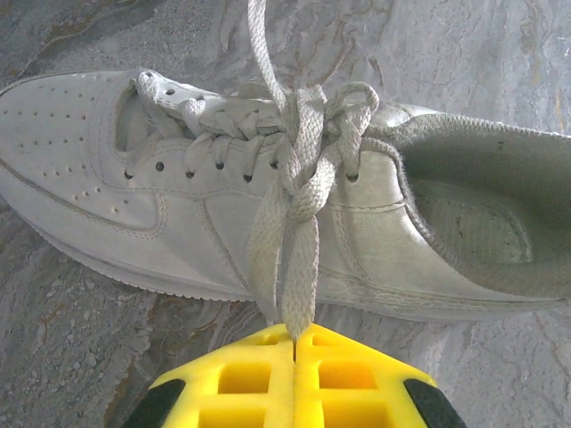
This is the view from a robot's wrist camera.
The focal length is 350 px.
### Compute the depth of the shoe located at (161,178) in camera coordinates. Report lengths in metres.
Maybe 0.137 metres.

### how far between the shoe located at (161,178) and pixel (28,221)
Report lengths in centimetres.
Roughly 7.6 centimetres.

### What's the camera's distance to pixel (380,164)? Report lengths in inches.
4.1 inches.

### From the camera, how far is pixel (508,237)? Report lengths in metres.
That's 0.167 metres.

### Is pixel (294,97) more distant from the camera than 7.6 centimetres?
Yep.

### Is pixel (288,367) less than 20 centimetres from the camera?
Yep.

